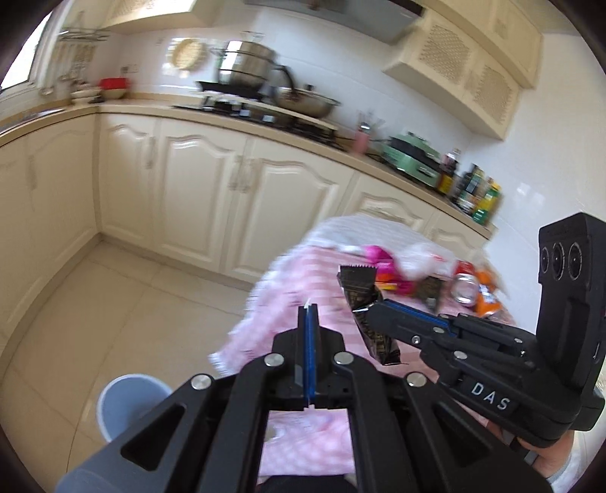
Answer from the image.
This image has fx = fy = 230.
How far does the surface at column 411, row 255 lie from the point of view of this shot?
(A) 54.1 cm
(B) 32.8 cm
B
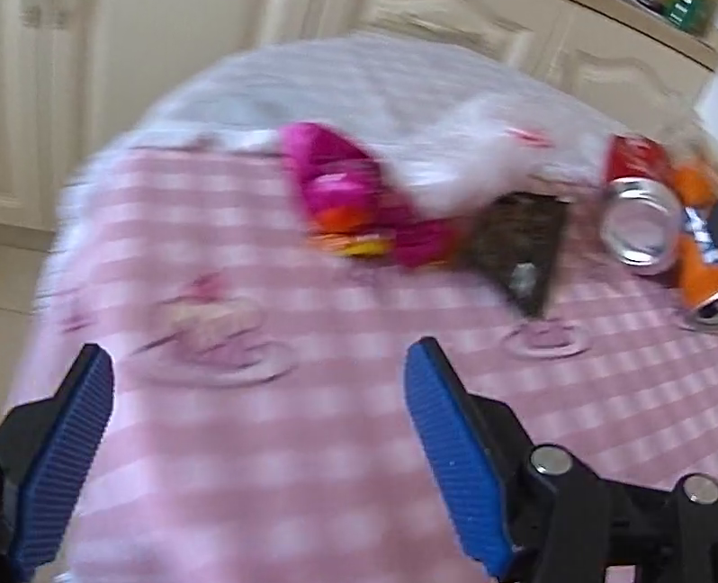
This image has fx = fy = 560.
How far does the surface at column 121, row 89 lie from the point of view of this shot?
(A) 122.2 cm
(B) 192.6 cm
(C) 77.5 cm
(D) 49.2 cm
C
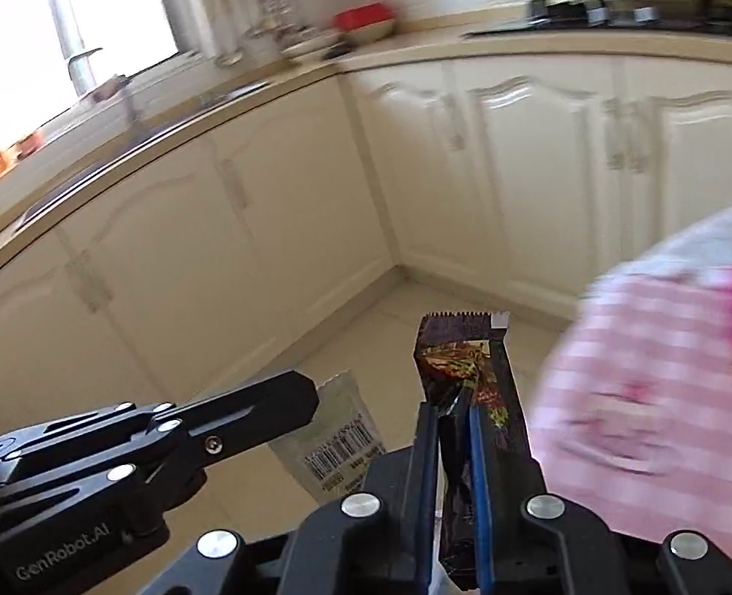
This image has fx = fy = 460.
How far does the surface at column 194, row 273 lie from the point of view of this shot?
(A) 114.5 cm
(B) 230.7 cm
A
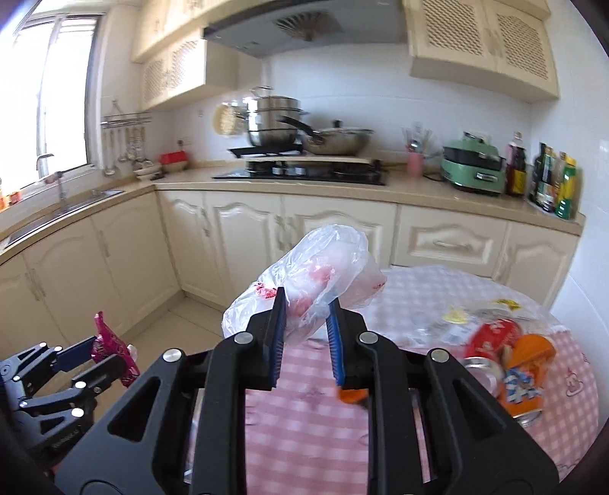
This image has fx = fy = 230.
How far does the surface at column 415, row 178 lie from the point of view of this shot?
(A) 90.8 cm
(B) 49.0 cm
A
